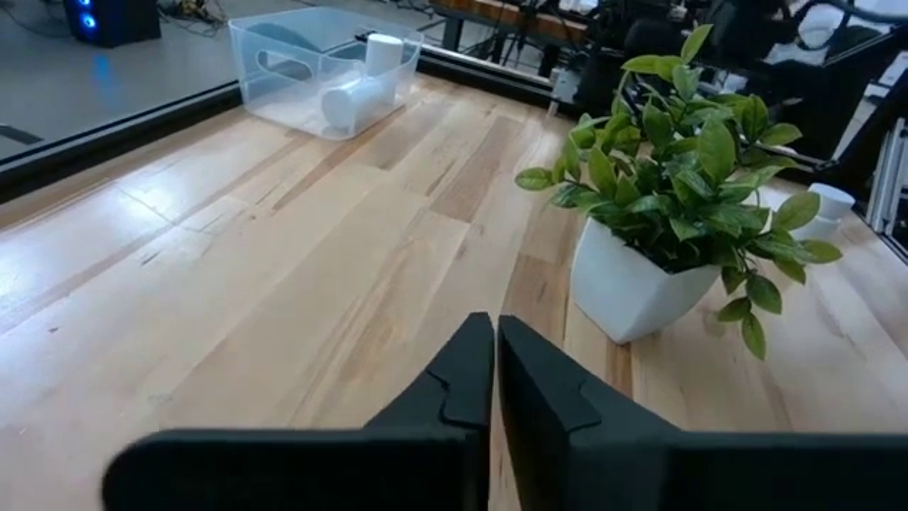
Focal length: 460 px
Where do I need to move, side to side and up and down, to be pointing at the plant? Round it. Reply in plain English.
Needs 0.10 meters to the right and 0.01 meters up to point at the plant.
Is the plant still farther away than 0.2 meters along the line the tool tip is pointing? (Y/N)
N.
